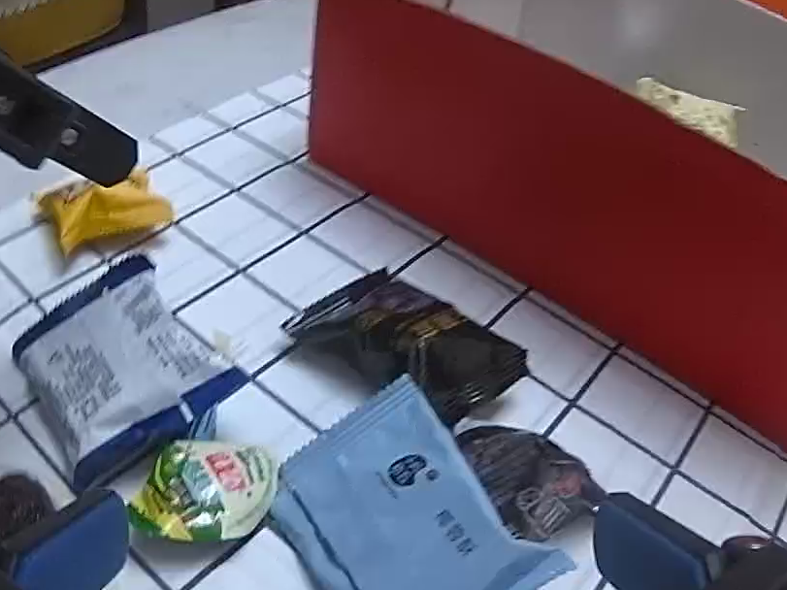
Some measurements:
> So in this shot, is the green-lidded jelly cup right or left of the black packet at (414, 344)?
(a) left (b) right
a
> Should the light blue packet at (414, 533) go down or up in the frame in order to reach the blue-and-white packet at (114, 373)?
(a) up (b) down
a
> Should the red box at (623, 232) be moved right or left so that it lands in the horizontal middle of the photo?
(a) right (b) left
b
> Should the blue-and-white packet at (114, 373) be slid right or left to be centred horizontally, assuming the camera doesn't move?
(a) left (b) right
b
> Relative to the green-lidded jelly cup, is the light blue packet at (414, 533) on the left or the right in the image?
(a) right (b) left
a
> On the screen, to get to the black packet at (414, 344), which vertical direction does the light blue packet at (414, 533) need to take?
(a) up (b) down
a
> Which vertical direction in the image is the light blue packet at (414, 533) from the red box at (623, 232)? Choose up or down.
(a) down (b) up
a
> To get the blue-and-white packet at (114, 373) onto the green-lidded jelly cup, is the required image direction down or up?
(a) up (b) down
b
